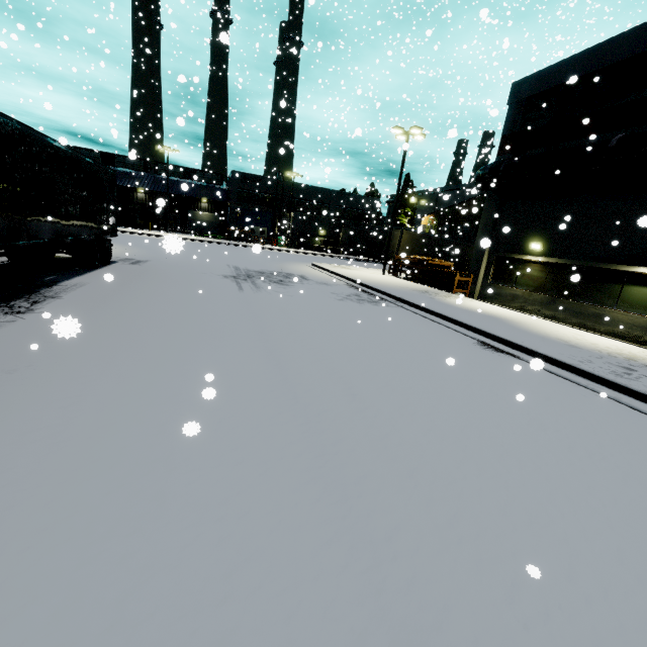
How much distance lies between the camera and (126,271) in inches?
518

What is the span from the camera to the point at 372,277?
21.5 metres

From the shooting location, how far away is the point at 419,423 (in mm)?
4559

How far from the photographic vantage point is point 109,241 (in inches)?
564

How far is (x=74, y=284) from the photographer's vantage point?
983 cm

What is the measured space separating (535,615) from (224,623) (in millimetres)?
2102

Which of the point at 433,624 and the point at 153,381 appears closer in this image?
the point at 433,624

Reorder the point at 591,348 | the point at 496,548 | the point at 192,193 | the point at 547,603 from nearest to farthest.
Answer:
the point at 547,603, the point at 496,548, the point at 591,348, the point at 192,193

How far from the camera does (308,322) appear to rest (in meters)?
9.07

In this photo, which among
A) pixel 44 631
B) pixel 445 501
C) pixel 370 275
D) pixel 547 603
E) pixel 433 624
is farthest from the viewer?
pixel 370 275

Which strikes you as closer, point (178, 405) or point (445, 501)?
point (445, 501)

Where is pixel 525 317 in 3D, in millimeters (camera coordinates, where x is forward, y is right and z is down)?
(13422, 8368, -231)

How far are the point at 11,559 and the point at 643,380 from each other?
10.4 m

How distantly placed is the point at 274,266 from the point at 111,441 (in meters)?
20.0

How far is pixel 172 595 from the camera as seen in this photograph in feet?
6.81

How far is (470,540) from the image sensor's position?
2789mm

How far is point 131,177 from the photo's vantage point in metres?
48.7

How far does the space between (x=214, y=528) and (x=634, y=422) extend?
6.90m

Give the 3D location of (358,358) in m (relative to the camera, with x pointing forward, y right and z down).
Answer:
(6.83, 0.74, 0.74)

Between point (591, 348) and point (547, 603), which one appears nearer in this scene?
point (547, 603)

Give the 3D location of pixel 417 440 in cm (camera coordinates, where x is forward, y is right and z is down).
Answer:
(414, 120, 150)

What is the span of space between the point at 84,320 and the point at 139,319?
100 cm

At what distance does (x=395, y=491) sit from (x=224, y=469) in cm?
171
